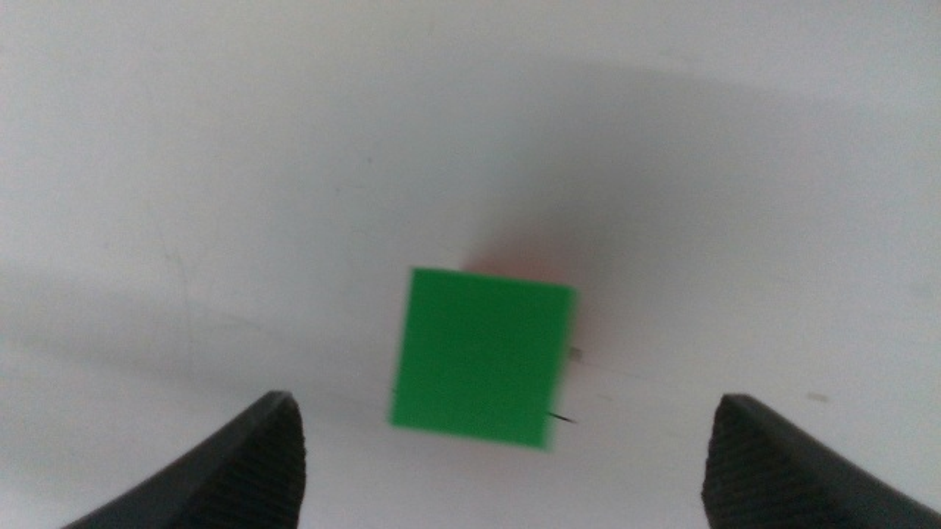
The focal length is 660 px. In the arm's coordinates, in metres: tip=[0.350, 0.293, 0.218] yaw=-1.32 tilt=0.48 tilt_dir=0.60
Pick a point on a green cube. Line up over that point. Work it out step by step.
Green cube: at (482, 353)
Where the gripper would land: (542, 392)
Error right in the picture ~ -0.019 m
Error up in the picture ~ 0.012 m
Picture right, in the arm's axes = (cos(yaw), sin(yaw)) = (cos(-1.32), sin(-1.32)) = (0.248, -0.969)
Picture up, in the arm's axes = (-sin(yaw), cos(yaw)) = (0.969, 0.248)
Move = error right * picture right + error up * picture up = -0.019 * (0.248, -0.969) + 0.012 * (0.969, 0.248) = (0.007, 0.021) m
Target = tip + move = (0.350, 0.293) + (0.007, 0.021) = (0.357, 0.314) m
Length of the move = sqrt(0.007**2 + 0.021**2) = 0.022 m
Lined up before moving (within 0.02 m)? 0.022 >= 0.02, so no
